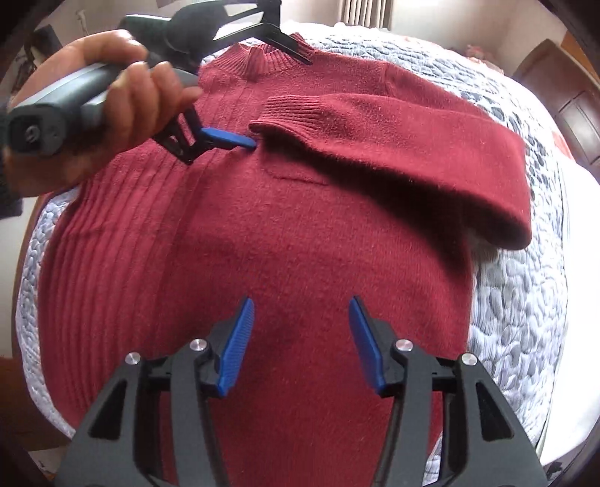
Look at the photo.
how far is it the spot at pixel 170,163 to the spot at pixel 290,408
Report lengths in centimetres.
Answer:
About 25.6 centimetres.
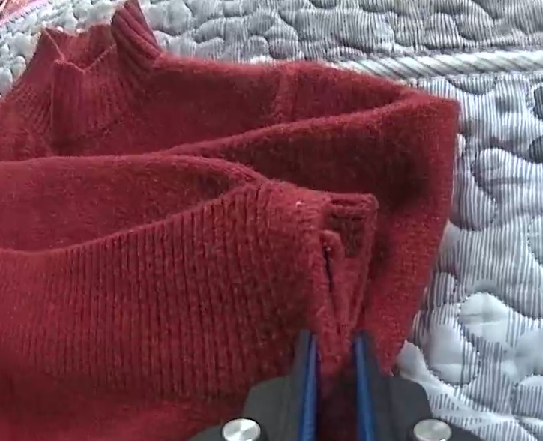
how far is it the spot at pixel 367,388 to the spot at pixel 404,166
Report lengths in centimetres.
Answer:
About 11.2 centimetres.
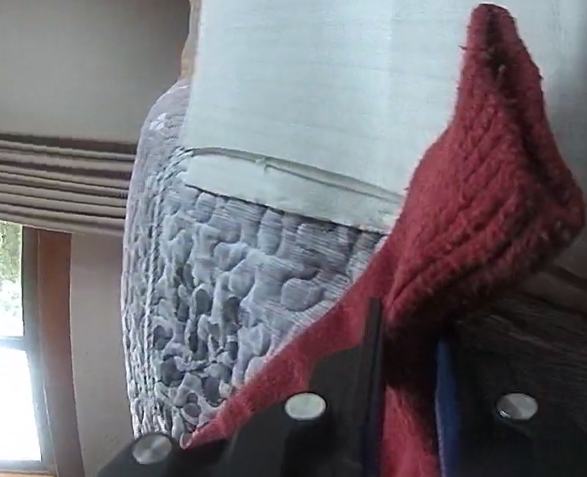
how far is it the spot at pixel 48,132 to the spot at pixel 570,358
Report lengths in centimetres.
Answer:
About 178.7 centimetres.
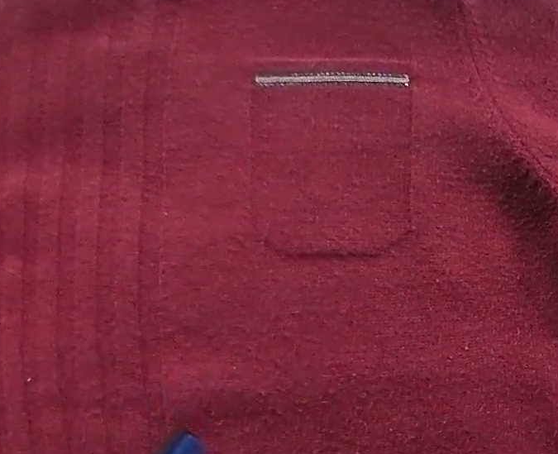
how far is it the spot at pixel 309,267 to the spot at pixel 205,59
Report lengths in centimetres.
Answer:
About 12.8 centimetres.
